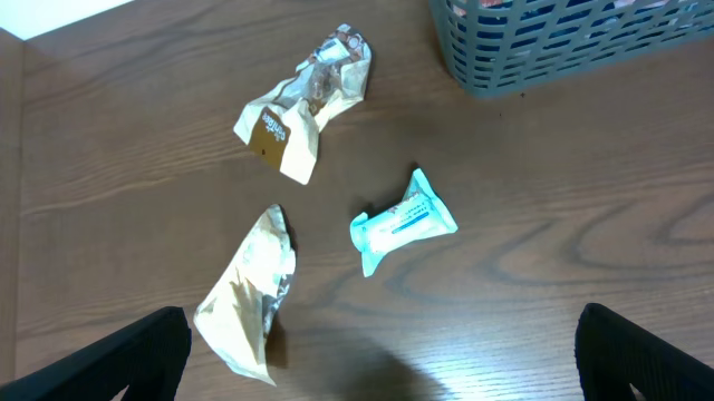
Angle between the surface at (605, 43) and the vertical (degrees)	8 deg
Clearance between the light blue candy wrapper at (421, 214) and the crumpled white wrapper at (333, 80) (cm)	9.6 centimeters
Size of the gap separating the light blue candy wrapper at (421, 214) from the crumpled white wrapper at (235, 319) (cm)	8.3 centimeters
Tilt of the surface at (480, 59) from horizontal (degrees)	81 deg
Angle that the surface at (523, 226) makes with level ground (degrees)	0 deg
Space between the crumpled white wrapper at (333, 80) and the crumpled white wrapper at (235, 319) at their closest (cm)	4.1 centimeters
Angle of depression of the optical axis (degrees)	74 deg
